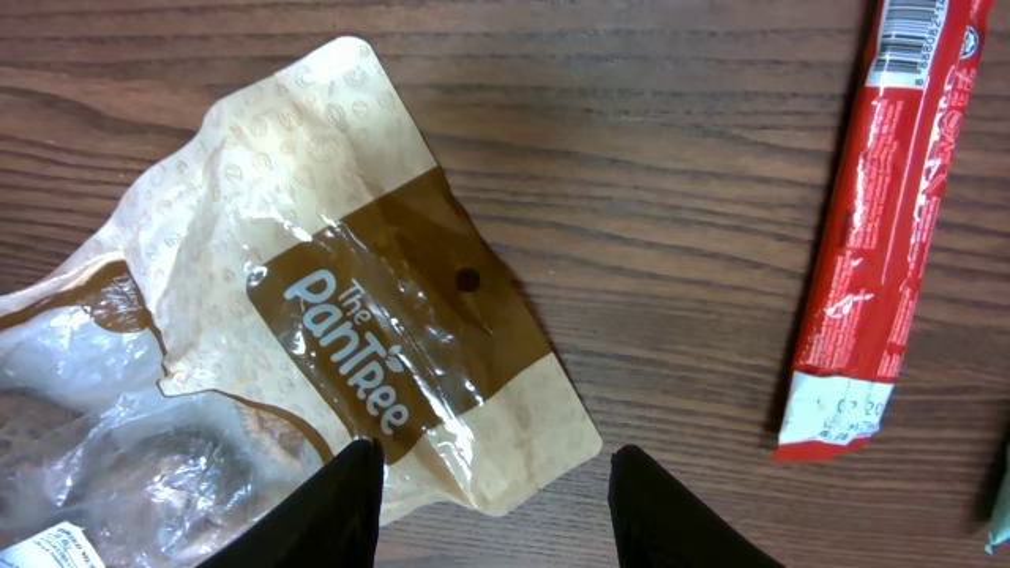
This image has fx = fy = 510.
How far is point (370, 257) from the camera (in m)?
0.145
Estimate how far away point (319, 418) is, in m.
0.155
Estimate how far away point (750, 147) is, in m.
0.148
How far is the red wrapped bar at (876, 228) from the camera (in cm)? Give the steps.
Actual span ≈ 2.8 cm
Opposite edges: (827, 216), (929, 241)
Span in the image = √((929 - 827)² + (241 - 216)²) = 105 px
Distance = focal length × actual span / span in the image = 510 × 2.8 / 105 = 13.6 cm
